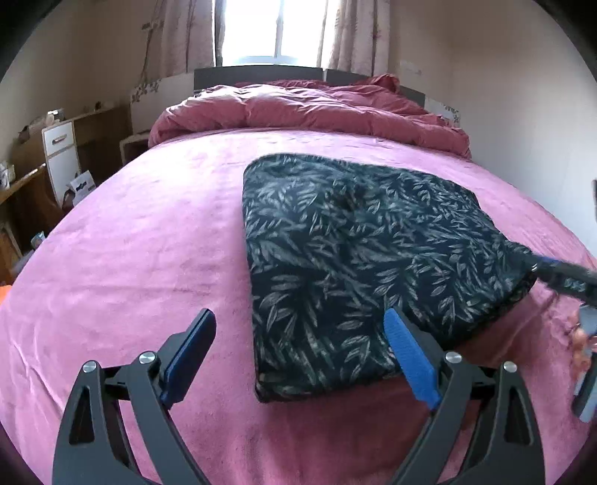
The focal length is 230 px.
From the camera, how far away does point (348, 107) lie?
887 mm

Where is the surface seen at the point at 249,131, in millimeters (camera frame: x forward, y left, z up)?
(738, 175, 436)

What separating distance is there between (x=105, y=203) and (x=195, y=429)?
1.258 feet

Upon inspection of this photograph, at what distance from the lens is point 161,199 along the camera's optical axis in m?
0.282

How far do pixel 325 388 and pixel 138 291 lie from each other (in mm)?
161

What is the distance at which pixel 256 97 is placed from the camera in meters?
0.799

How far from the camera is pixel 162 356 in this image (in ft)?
0.226

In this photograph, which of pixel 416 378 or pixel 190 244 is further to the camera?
pixel 190 244

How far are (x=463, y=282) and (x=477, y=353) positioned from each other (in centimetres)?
6.7

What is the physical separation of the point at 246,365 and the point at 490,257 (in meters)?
0.201

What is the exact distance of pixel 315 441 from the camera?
0.305 feet

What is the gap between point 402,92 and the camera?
144.1 centimetres

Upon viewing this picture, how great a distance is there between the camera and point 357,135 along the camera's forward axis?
824mm

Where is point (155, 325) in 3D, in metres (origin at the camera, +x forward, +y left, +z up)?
(0.134, 0.101, -0.052)

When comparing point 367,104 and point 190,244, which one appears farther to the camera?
point 367,104

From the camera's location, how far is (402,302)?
11.4 centimetres

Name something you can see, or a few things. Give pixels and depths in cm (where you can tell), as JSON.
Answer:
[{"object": "window", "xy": [272, 29]}, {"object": "bunched red duvet", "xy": [306, 108], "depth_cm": 83.8}, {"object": "pink bed", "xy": [149, 261], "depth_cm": 18.2}]

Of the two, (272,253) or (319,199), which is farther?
(319,199)
